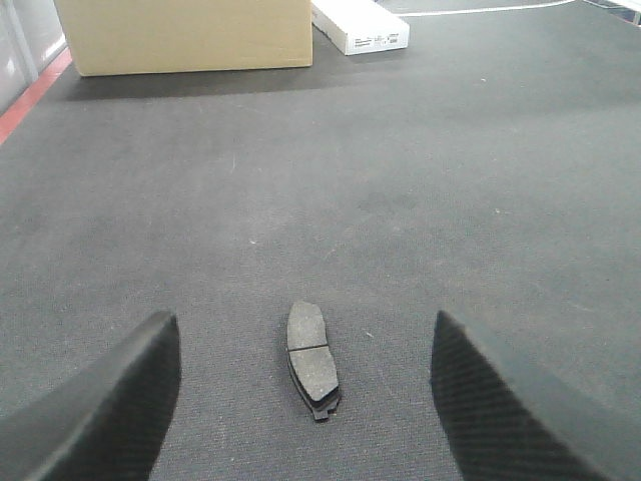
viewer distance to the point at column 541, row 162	25.4 inches
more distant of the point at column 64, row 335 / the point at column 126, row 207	the point at column 126, row 207
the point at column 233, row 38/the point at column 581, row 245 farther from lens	the point at column 233, row 38
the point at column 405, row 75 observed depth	36.1 inches
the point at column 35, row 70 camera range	39.9 inches
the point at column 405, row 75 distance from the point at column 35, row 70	29.1 inches
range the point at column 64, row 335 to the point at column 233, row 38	26.3 inches
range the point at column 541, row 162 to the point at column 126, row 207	20.6 inches
